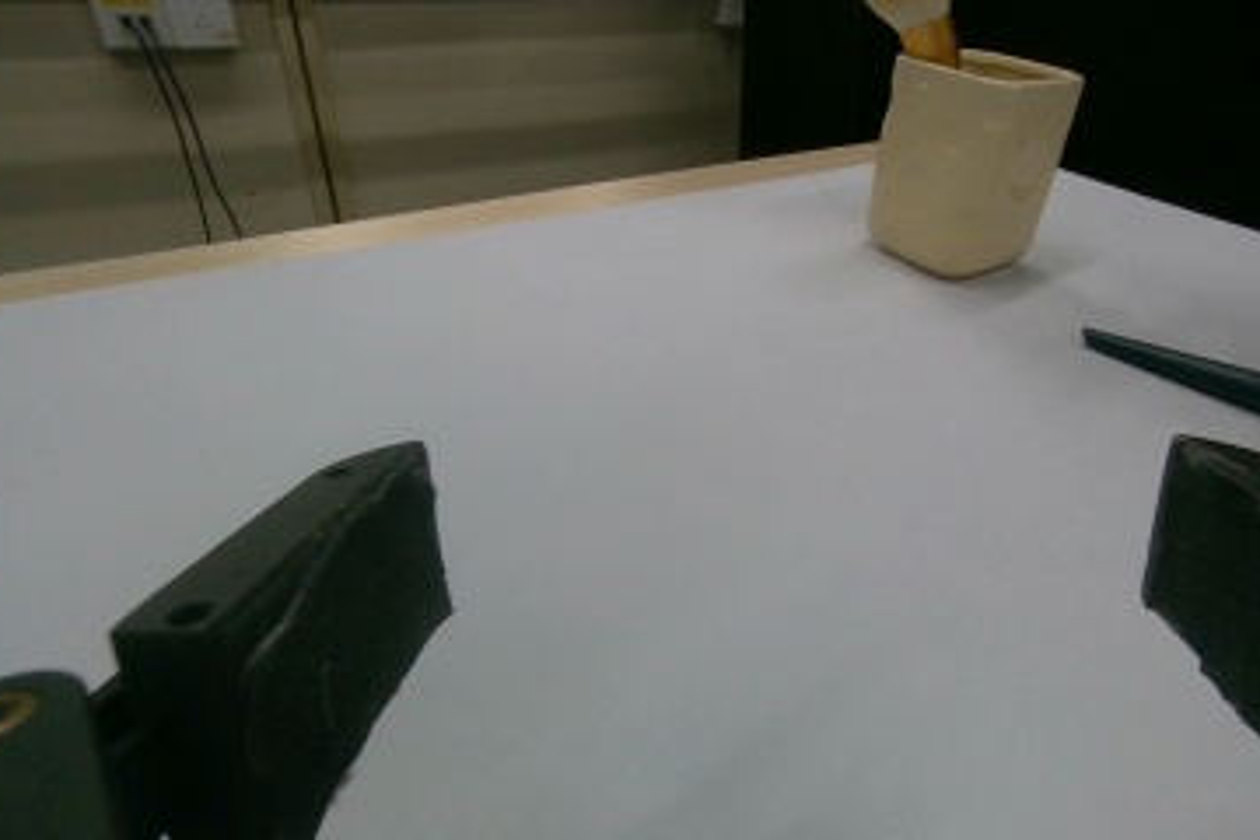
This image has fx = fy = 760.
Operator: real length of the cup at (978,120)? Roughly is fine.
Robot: Around 137 mm
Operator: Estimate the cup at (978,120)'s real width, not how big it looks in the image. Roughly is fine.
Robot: Around 94 mm
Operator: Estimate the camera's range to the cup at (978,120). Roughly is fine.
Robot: Around 386 mm
